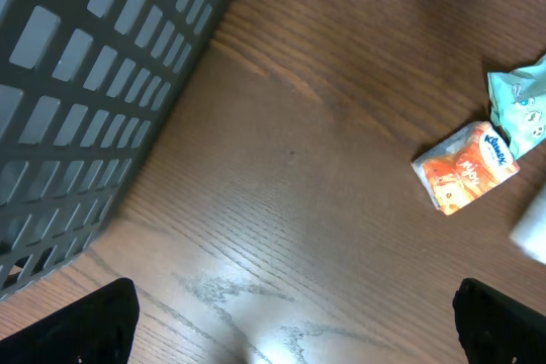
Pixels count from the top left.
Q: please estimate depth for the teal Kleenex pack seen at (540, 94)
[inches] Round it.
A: 10 inches or so.
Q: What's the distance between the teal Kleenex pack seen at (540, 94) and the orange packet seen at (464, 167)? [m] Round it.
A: Around 0.08 metres.
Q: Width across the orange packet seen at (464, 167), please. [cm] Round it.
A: The orange packet seen at (464, 167): about 7 centimetres.
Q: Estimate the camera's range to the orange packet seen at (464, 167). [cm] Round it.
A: I'd say 27 centimetres.
